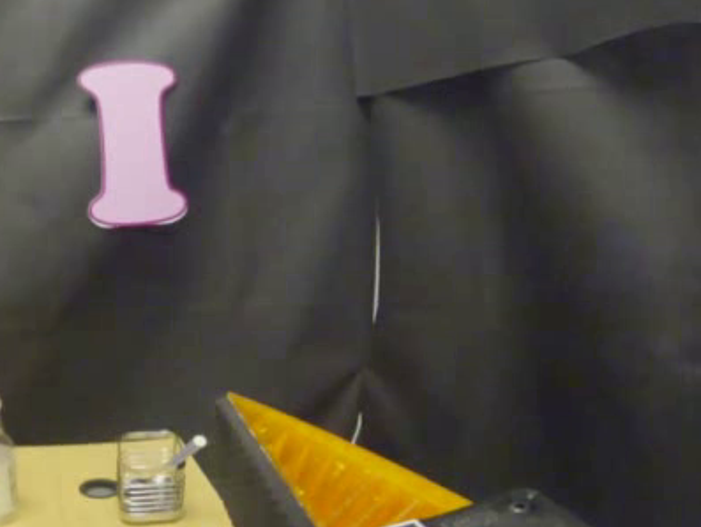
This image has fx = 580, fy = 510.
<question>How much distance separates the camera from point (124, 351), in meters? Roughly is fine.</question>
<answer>The depth is 0.86 meters.</answer>
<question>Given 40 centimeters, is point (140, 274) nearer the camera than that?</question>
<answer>no</answer>
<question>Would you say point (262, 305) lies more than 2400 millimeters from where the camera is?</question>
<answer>no</answer>
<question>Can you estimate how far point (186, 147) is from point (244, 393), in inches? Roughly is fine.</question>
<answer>Approximately 19 inches.</answer>
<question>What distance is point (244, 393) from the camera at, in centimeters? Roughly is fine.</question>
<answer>Roughly 98 centimeters from the viewpoint.</answer>
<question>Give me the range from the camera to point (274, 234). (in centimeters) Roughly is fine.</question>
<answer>Somewhere near 97 centimeters.</answer>
